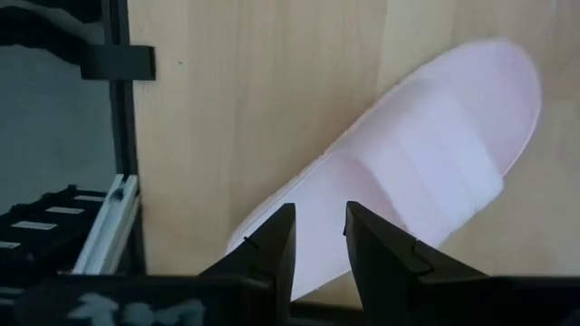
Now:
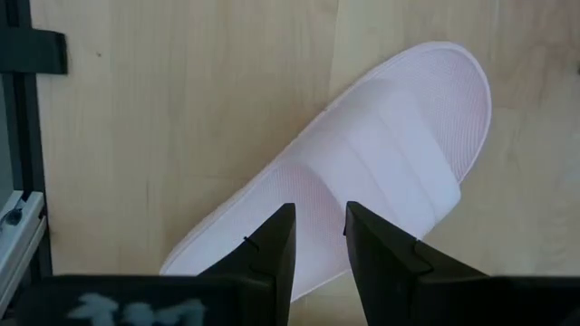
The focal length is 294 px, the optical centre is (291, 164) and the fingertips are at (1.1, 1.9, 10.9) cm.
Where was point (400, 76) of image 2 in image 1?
[444, 75]
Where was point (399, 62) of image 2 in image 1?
[444, 62]
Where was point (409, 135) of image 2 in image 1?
[453, 131]
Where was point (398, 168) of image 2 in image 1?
[442, 161]
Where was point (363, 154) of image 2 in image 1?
[409, 148]
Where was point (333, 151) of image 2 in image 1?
[381, 145]
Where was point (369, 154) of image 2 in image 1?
[414, 148]
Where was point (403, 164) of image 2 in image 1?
[448, 157]
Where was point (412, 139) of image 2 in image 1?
[457, 134]
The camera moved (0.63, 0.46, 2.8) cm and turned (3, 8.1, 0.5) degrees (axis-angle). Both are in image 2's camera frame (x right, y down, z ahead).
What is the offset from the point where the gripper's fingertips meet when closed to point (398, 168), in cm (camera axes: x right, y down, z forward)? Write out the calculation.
Match in image 1: (442, 161)
Lens distortion: small
With the camera's turn undone = (442, 161) rotated by (-3, -8.1, -0.5) degrees = (393, 175)
Parallax in y = 175 - 168 = 7 px, too small to triangulate
Depth ≈ 17.2 cm
Right of the camera = (x - centre x) × depth / focal length = (398 - 291) × 17.2 / 294 = 6.3 cm
Down from the camera = (y - centre y) × depth / focal length = (168 - 164) × 17.2 / 294 = 0.2 cm
Offset = (right, down, depth) - fingertips = (6.3, 0.2, 17.2) - (1.1, 1.9, 10.9) = (5.2, -1.7, 6.3) cm
Between the fingers? no
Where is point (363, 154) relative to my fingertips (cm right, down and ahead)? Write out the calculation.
Match in image 1: (409, 148)
Lens distortion: small
With the camera's turn undone = (409, 148) rotated by (-3, -8.1, -0.5) degrees = (363, 163)
Parallax in y = 163 - 154 = 9 px, too small to triangulate
Depth ≈ 16.7 cm
Right of the camera = (x - centre x) × depth / focal length = (363 - 291) × 16.7 / 294 = 4.1 cm
Down from the camera = (y - centre y) × depth / focal length = (154 - 164) × 16.7 / 294 = -0.6 cm
Offset = (right, down, depth) - fingertips = (4.1, -0.6, 16.7) - (1.1, 1.9, 10.9) = (3.0, -2.5, 5.8) cm
Between the fingers? no
